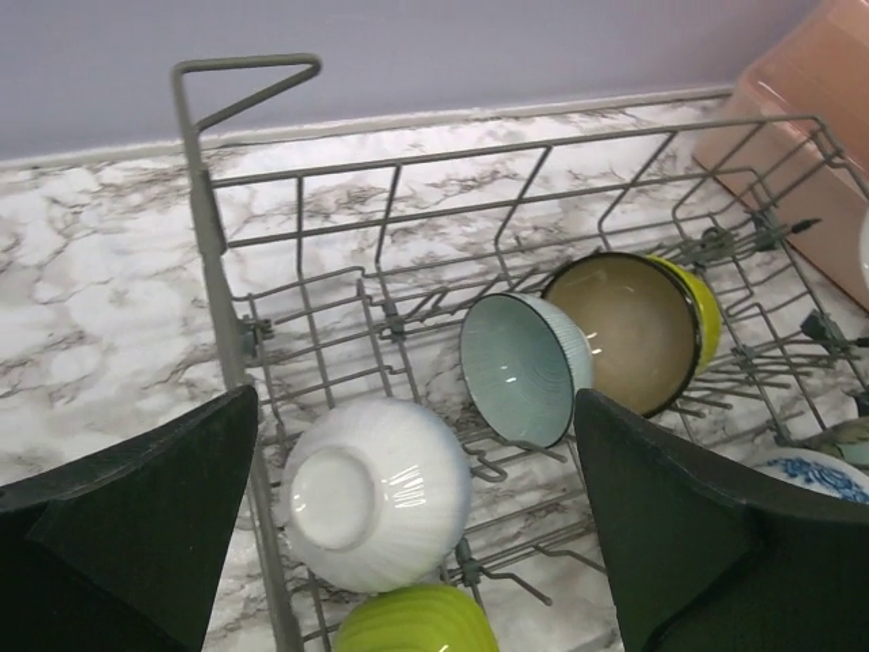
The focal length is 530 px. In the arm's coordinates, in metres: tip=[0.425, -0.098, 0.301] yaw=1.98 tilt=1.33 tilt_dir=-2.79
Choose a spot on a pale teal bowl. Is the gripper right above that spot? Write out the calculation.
Pale teal bowl: pixel (526, 353)
Spot straight below the gripper: (367, 490)
Gap right in the image ≈ 0.104 m
Gap up in the image ≈ 0.098 m
Image right, in the arm's axes = (cos(yaw), sin(yaw)) = (cos(1.98), sin(1.98)) = (-0.398, 0.917)
Image up, in the arm's axes = (-sin(yaw), cos(yaw)) = (-0.917, -0.398)
Move = gap right * image right + gap up * image up = 0.104 * (-0.398, 0.917) + 0.098 * (-0.917, -0.398) = (-0.131, 0.056) m
Goal = tip + move = (0.425, -0.098) + (-0.131, 0.056) = (0.294, -0.042) m
Distance to move = sqrt((-0.131)^2 + 0.056^2) = 0.142 m
Lined up (within 0.02 m)? 0.142 >= 0.02, so no
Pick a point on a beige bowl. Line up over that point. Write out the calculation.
Beige bowl: pixel (632, 306)
Spot straight below the gripper: (367, 490)
Gap right in the image ≈ 0.199 m
Gap up in the image ≈ 0.150 m
Image right, in the arm's axes = (cos(yaw), sin(yaw)) = (cos(1.98), sin(1.98)) = (-0.398, 0.917)
Image up, in the arm's axes = (-sin(yaw), cos(yaw)) = (-0.917, -0.398)
Move = gap right * image right + gap up * image up = 0.199 * (-0.398, 0.917) + 0.150 * (-0.917, -0.398) = (-0.217, 0.123) m
Goal = tip + move = (0.425, -0.098) + (-0.217, 0.123) = (0.208, 0.025) m
Distance to move = sqrt((-0.217)^2 + 0.123^2) = 0.249 m
Lined up before moving (within 0.02 m)? 0.249 >= 0.02, so no
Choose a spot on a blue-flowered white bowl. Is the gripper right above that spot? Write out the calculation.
Blue-flowered white bowl: pixel (816, 472)
Spot straight below the gripper: (367, 490)
Gap right in the image ≈ 0.302 m
Gap up in the image ≈ 0.023 m
Image right, in the arm's axes = (cos(yaw), sin(yaw)) = (cos(1.98), sin(1.98)) = (-0.398, 0.917)
Image up, in the arm's axes = (-sin(yaw), cos(yaw)) = (-0.917, -0.398)
Move = gap right * image right + gap up * image up = 0.302 * (-0.398, 0.917) + 0.023 * (-0.917, -0.398) = (-0.141, 0.268) m
Goal = tip + move = (0.425, -0.098) + (-0.141, 0.268) = (0.284, 0.170) m
Distance to move = sqrt((-0.141)^2 + 0.268^2) = 0.303 m
Lined up (within 0.02 m)? 0.303 >= 0.02, so no
